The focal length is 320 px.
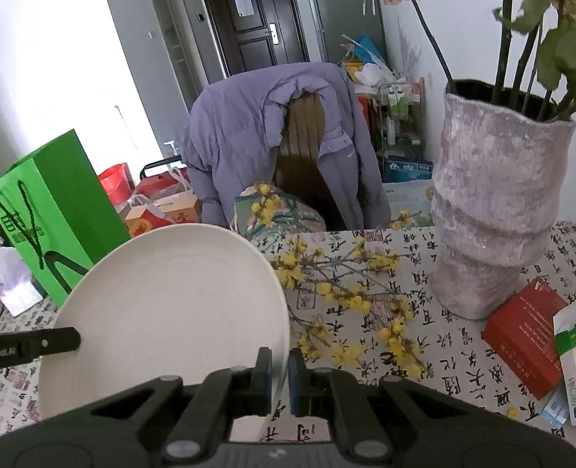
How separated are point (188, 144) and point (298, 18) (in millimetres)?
3988

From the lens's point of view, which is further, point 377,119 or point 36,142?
point 36,142

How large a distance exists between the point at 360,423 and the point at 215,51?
499.4 centimetres

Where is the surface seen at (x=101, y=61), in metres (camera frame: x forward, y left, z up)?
(2.159, 1.590, 1.592)

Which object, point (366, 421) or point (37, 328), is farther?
point (37, 328)

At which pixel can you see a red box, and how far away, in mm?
(523, 335), 265 mm

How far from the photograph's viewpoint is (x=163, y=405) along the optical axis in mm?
66

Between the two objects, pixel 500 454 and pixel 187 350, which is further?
pixel 187 350

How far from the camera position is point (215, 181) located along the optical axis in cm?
106.9

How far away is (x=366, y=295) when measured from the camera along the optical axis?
0.397m

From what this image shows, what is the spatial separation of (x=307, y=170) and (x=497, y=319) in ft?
2.617

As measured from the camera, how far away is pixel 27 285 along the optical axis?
1.667 feet

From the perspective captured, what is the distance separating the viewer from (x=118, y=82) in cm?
230.9

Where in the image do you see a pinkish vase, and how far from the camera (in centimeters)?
[493, 210], 24.1 centimeters

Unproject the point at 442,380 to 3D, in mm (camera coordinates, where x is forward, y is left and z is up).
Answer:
(284, -167, -150)

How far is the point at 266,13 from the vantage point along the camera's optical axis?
381.6 cm

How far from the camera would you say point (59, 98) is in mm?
2338

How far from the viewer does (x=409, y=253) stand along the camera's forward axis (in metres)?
0.446

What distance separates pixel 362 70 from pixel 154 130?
6.141 ft
